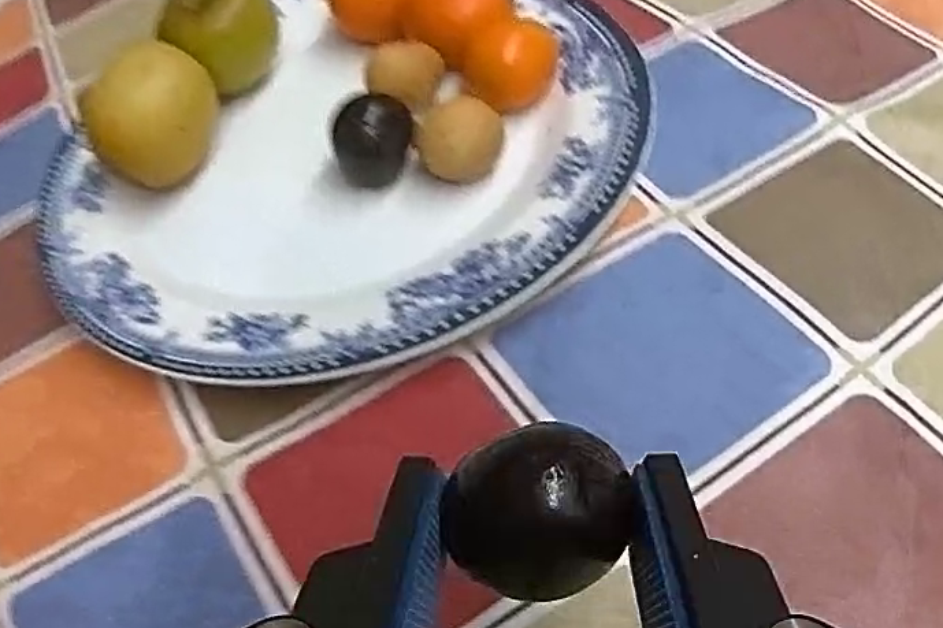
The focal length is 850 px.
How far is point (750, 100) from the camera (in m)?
0.291
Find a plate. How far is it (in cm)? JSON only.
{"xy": [307, 326], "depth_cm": 22.3}
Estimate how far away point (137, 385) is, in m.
0.225
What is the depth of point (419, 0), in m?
0.298
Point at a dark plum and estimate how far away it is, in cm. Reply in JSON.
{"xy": [535, 527], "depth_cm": 10.5}
